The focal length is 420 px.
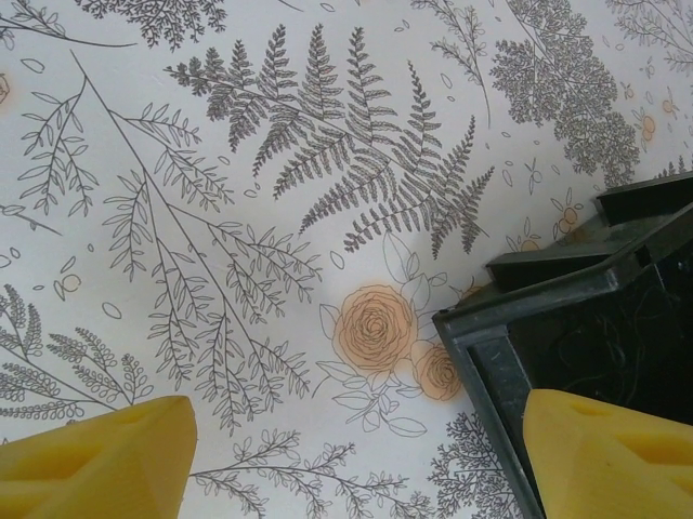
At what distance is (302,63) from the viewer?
0.611 ft

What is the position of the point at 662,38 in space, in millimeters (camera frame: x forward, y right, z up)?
(280, 209, 149)

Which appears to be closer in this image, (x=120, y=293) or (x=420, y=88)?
(x=120, y=293)

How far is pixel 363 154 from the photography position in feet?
0.638

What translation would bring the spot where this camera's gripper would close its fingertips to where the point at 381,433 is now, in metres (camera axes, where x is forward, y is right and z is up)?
(0.096, 0.012, -0.044)

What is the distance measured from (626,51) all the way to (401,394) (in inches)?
10.15

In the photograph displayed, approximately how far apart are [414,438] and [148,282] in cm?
13.5

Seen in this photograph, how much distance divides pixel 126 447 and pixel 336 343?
11.9cm

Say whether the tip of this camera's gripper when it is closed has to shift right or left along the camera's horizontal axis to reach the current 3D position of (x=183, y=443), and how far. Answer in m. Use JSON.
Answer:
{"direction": "left", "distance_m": 0.037}

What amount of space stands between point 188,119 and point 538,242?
18.5cm

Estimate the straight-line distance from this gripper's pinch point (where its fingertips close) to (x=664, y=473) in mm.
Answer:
55

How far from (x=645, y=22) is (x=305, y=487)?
1.129 ft

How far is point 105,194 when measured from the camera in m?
0.155

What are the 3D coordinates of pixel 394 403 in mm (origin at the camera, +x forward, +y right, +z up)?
(193, 20, -66)

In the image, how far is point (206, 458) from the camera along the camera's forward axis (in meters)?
0.162

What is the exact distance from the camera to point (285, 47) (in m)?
0.184

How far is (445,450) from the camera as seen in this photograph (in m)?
0.201

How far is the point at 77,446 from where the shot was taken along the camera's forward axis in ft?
0.238

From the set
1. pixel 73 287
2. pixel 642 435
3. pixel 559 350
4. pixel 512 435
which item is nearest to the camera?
pixel 642 435

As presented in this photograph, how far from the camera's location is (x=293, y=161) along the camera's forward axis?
0.598 ft

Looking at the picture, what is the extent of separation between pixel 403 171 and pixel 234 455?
14.4cm

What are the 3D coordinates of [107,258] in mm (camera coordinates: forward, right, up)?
(154, -89, 0)

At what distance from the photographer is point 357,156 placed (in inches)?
7.61

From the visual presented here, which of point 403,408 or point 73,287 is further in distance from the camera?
point 403,408

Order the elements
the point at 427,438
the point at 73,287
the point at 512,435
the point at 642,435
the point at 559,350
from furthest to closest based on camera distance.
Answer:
the point at 559,350, the point at 427,438, the point at 512,435, the point at 73,287, the point at 642,435

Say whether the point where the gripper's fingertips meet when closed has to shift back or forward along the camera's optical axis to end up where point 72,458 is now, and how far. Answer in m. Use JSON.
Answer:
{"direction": "back", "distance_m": 0.020}

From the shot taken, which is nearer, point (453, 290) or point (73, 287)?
point (73, 287)
